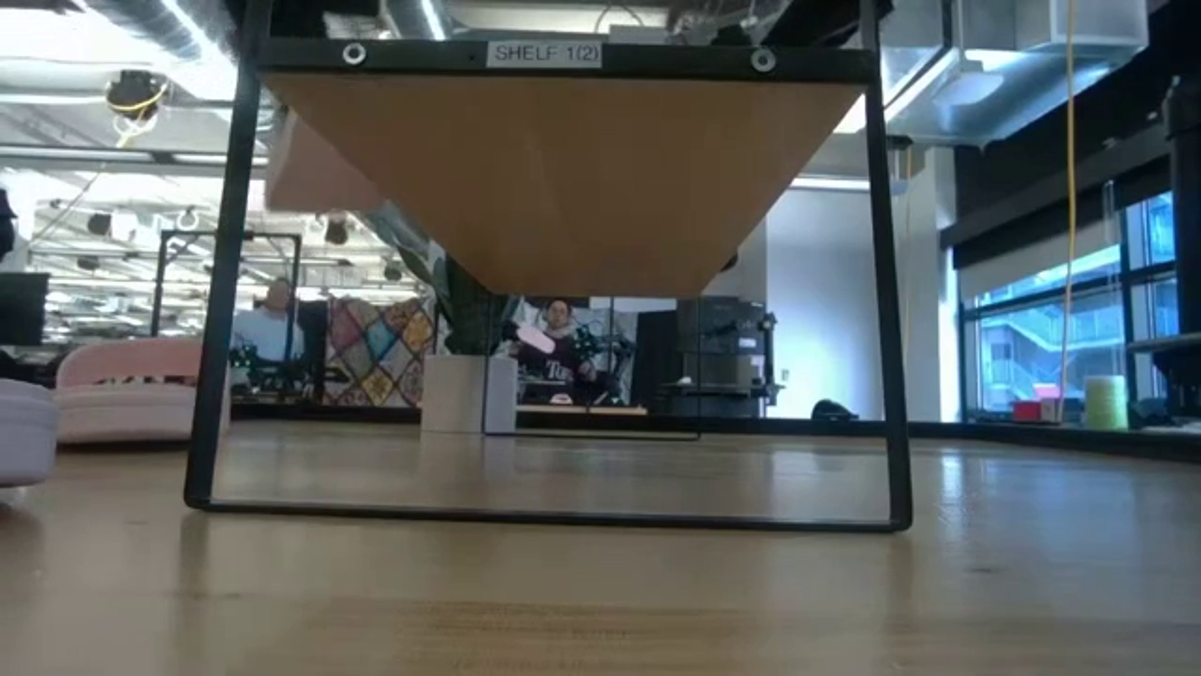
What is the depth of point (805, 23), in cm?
41.2
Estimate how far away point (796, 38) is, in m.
0.418
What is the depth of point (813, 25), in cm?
41.1
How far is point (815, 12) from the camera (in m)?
0.410
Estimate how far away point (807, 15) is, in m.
0.411
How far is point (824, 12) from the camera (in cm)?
40.8
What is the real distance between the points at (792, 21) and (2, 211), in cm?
53.8
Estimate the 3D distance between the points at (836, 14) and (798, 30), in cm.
2.5
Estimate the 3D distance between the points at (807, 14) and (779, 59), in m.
0.058
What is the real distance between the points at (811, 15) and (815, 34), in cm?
1.2
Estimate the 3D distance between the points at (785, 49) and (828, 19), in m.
0.031
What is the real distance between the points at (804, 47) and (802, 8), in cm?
6.1
